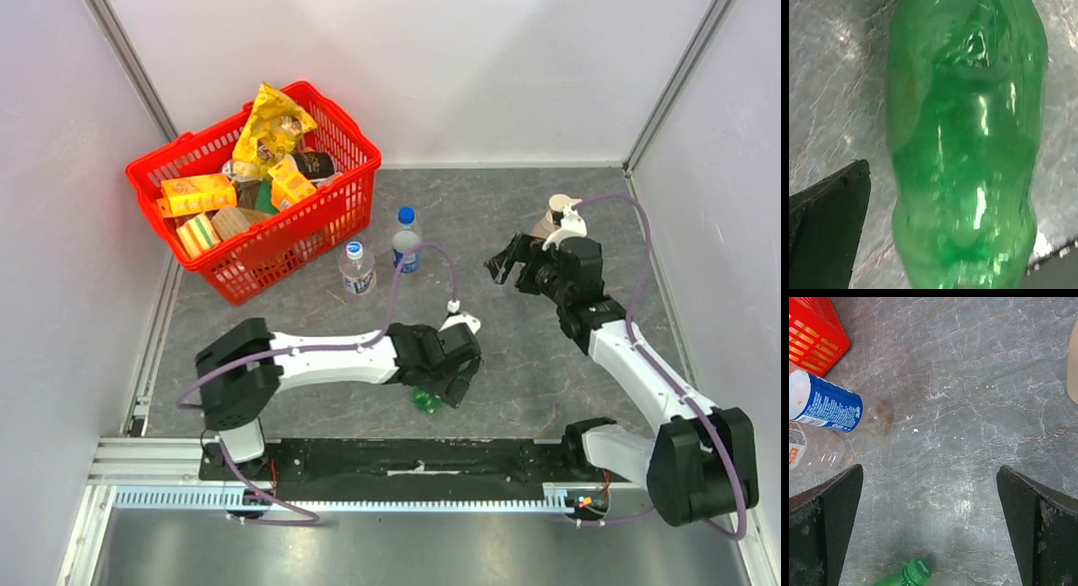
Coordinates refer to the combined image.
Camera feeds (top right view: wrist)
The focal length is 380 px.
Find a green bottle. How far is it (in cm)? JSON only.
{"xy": [963, 131], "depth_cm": 12.1}
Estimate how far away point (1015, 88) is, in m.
0.12
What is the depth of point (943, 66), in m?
0.12
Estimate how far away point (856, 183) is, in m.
0.13
